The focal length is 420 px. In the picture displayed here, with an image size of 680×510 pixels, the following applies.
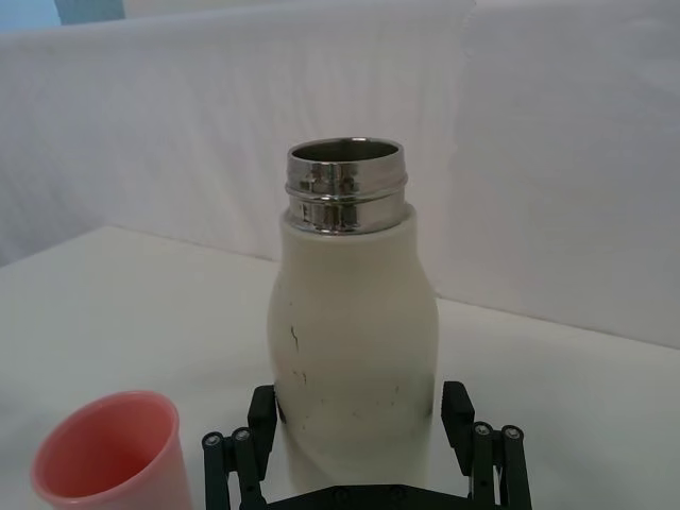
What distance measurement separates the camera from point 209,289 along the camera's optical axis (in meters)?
0.513

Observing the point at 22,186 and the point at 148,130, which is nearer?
the point at 148,130

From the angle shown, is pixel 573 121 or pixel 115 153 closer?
pixel 573 121

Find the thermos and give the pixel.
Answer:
(351, 330)

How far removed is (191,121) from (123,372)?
0.307 metres

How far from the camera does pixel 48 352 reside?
1.374 ft

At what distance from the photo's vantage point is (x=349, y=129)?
0.426m

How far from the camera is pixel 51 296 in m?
0.519

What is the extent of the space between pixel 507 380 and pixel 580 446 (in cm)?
7.4

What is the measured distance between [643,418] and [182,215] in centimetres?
57.8

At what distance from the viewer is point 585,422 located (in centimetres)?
30.8

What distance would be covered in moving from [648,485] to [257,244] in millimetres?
463

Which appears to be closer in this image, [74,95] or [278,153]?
[278,153]

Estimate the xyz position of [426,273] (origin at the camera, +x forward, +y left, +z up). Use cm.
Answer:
(46.3, -9.2, -1.3)

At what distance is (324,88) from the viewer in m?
0.417

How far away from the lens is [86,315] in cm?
47.7

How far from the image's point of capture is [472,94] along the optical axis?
35.7cm

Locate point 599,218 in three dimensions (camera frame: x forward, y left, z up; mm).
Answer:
(355, -219, 37)
